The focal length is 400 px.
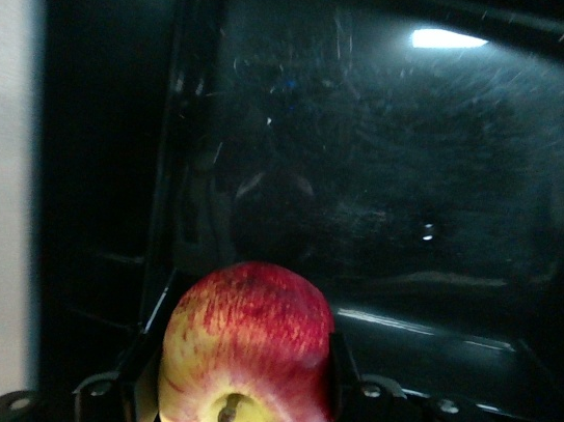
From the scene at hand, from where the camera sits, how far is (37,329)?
0.134 metres

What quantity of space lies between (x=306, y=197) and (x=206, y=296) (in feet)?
0.309

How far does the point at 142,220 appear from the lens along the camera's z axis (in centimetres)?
21.2

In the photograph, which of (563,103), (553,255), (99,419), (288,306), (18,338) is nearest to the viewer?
(99,419)

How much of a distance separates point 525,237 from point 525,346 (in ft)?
0.238

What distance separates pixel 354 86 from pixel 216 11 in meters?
0.075

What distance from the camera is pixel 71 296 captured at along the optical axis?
0.152 metres

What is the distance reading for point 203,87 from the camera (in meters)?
0.201

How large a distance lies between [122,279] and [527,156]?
21.4 centimetres

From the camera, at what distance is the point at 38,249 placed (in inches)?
4.96

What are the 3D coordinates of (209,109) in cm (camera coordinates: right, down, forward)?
(-3.7, -5.2, 20.4)

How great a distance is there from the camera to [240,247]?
230 millimetres

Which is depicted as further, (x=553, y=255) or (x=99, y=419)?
(x=553, y=255)

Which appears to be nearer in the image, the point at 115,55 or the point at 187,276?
the point at 115,55

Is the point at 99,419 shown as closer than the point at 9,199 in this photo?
Yes

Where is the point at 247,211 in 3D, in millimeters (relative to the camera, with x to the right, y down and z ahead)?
(-19, 0, 222)

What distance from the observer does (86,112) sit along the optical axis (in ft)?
0.444

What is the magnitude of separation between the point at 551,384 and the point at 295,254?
182 mm

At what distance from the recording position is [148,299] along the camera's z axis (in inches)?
9.50

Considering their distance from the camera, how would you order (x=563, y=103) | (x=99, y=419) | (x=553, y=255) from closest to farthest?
(x=99, y=419), (x=563, y=103), (x=553, y=255)

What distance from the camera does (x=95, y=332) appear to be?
7.10 inches

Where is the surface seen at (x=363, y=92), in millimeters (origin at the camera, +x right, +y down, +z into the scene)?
(40, -58, 199)

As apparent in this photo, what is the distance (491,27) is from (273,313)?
16.3 cm
